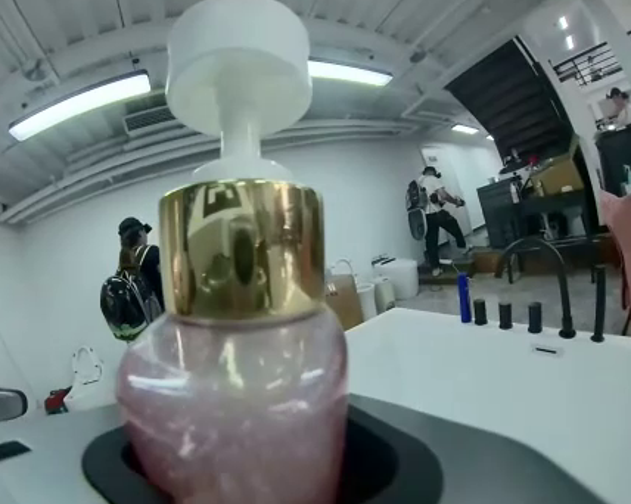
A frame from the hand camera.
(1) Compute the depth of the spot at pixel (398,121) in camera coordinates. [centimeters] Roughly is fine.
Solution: Looks like 367cm.
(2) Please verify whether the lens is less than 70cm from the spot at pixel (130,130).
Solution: no
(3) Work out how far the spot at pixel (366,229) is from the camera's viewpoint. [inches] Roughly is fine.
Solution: That's 141in.
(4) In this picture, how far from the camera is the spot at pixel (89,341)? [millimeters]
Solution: Its depth is about 1558mm.
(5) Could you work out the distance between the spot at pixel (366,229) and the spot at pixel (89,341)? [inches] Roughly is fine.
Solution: Roughly 161in in a straight line.
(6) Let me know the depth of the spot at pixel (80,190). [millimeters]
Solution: About 1690mm from the camera.
